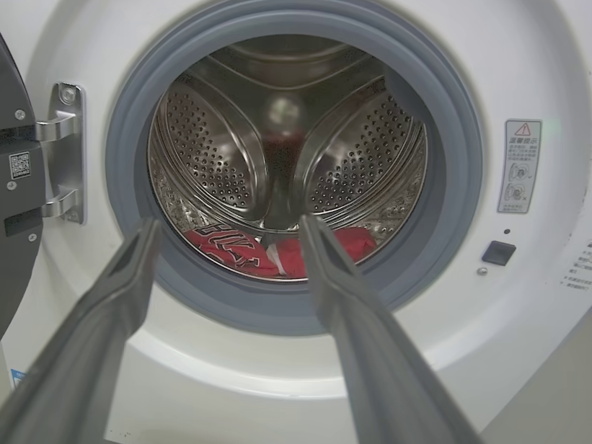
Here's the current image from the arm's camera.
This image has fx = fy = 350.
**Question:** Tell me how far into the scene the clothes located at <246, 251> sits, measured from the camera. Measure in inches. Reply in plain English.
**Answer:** In this image, the depth of the clothes located at <246, 251> is roughly 22 in.

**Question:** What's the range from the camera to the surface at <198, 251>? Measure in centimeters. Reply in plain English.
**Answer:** Along the camera's viewing axis, the surface at <198, 251> is 47 cm out.

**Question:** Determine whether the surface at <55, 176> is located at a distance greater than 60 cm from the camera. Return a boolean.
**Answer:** False

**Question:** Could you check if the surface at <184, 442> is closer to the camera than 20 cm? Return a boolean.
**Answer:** False

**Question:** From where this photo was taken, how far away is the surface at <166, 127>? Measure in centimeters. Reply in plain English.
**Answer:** The range from the camera to the surface at <166, 127> is 69 cm.

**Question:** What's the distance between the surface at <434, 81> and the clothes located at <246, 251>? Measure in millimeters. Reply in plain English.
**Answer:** From the surface at <434, 81> to the clothes located at <246, 251> it is 354 mm.

